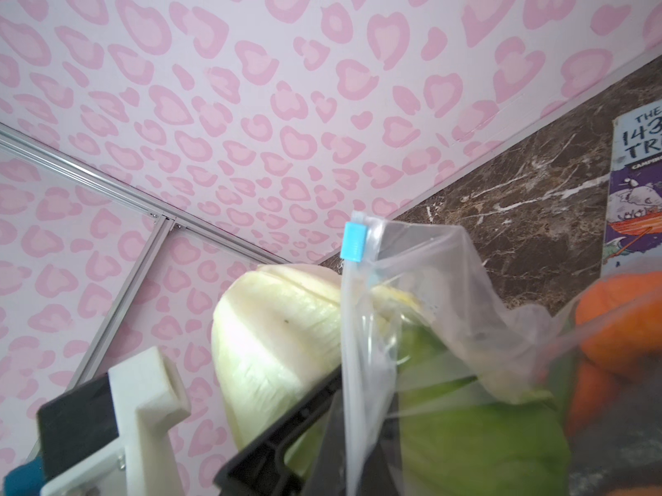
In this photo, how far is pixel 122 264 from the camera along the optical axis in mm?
681

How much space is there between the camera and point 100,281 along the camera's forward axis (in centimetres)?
64.8

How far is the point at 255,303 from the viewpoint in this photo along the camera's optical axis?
0.457 ft

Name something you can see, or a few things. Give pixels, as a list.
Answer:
- blue slider (355, 240)

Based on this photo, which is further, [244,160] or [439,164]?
[244,160]

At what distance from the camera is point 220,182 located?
65.9 cm

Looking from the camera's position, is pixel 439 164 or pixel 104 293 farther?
pixel 104 293

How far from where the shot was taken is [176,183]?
2.268ft

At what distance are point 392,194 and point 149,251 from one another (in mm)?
585

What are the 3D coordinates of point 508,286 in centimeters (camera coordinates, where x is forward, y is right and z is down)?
(33.9, 22.6, 4.6)

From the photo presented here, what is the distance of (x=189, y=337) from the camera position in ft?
2.32

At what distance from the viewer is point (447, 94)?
416 millimetres

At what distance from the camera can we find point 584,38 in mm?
330

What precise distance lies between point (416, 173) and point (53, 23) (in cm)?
62.1

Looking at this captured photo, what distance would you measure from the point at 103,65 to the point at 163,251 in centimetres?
38.6

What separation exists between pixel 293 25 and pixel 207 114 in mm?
228

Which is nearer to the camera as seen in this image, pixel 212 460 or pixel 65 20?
pixel 65 20

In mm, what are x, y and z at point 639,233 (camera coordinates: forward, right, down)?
(237, 284, -13)
